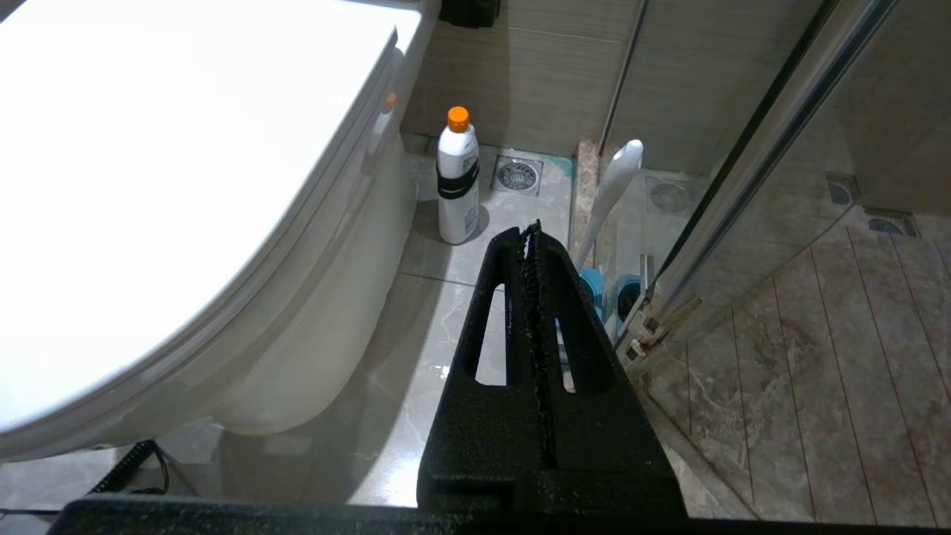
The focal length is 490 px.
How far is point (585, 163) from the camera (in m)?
0.92
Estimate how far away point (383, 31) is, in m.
0.49
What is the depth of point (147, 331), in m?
0.31
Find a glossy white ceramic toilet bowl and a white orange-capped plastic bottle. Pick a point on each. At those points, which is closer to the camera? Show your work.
Glossy white ceramic toilet bowl: pixel (209, 188), depth ≈ 37.4 cm
White orange-capped plastic bottle: pixel (457, 158), depth ≈ 69.4 cm
Depths: 37.4 < 69.4
Closer to the camera: glossy white ceramic toilet bowl
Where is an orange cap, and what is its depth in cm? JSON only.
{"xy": [457, 116], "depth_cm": 66.4}
